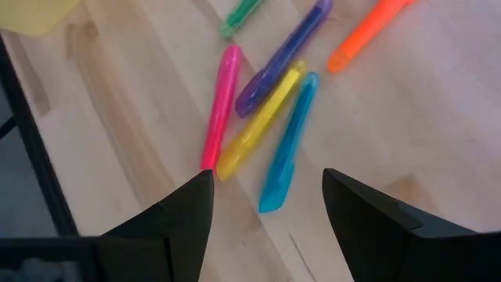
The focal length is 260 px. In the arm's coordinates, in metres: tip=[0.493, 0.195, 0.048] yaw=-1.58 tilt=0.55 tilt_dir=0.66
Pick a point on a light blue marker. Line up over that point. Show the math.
Light blue marker: pixel (279, 179)
Where the gripper would land: (294, 175)
Error right in the picture ≈ -0.008 m
Error up in the picture ≈ -0.002 m
Picture right, in the arm's axes = (cos(yaw), sin(yaw)) = (cos(-1.58), sin(-1.58)) = (-0.009, -1.000)
Picture up, in the arm's axes = (-sin(yaw), cos(yaw)) = (1.000, -0.009)
Move = error right × picture right + error up × picture up = -0.008 × (-0.009, -1.000) + (-0.002) × (1.000, -0.009) = (-0.002, 0.008) m
Goal = tip + move = (0.493, 0.195) + (-0.002, 0.008) = (0.491, 0.203) m
Distance to move = √((-0.002)² + 0.008²) = 0.008 m
Lined up already (within 0.02 m)? 0.008 < 0.02, so yes
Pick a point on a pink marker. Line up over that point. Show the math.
Pink marker: pixel (230, 62)
Where the gripper would land: (294, 175)
Error right in the picture ≈ -0.042 m
Error up in the picture ≈ 0.074 m
Picture right, in the arm's axes = (cos(yaw), sin(yaw)) = (cos(-1.58), sin(-1.58)) = (-0.009, -1.000)
Picture up, in the arm's axes = (-sin(yaw), cos(yaw)) = (1.000, -0.009)
Move = error right × picture right + error up × picture up = -0.042 × (-0.009, -1.000) + 0.074 × (1.000, -0.009) = (0.074, 0.041) m
Goal = tip + move = (0.493, 0.195) + (0.074, 0.041) = (0.567, 0.236) m
Distance to move = √(0.074² + 0.041²) = 0.085 m
Lined up already (within 0.02 m)? 0.085 ≥ 0.02, so no
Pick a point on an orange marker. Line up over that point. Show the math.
Orange marker: pixel (338, 63)
Where the gripper would land: (294, 175)
Error right in the picture ≈ 0.026 m
Error up in the picture ≈ 0.066 m
Picture right, in the arm's axes = (cos(yaw), sin(yaw)) = (cos(-1.58), sin(-1.58)) = (-0.009, -1.000)
Picture up, in the arm's axes = (-sin(yaw), cos(yaw)) = (1.000, -0.009)
Move = error right × picture right + error up × picture up = 0.026 × (-0.009, -1.000) + 0.066 × (1.000, -0.009) = (0.066, -0.027) m
Goal = tip + move = (0.493, 0.195) + (0.066, -0.027) = (0.559, 0.168) m
Distance to move = √(0.066² + (-0.027)²) = 0.071 m
Lined up already (within 0.02 m)? 0.071 ≥ 0.02, so no
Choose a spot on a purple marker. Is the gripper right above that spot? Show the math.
Purple marker: pixel (261, 84)
Where the gripper would land: (294, 175)
Error right in the picture ≈ -0.020 m
Error up in the picture ≈ 0.057 m
Picture right, in the arm's axes = (cos(yaw), sin(yaw)) = (cos(-1.58), sin(-1.58)) = (-0.009, -1.000)
Picture up, in the arm's axes = (-sin(yaw), cos(yaw)) = (1.000, -0.009)
Move = error right × picture right + error up × picture up = -0.020 × (-0.009, -1.000) + 0.057 × (1.000, -0.009) = (0.057, 0.019) m
Goal = tip + move = (0.493, 0.195) + (0.057, 0.019) = (0.550, 0.214) m
Distance to move = √(0.057² + 0.019²) = 0.060 m
Lined up (within 0.02 m)? 0.060 ≥ 0.02, so no
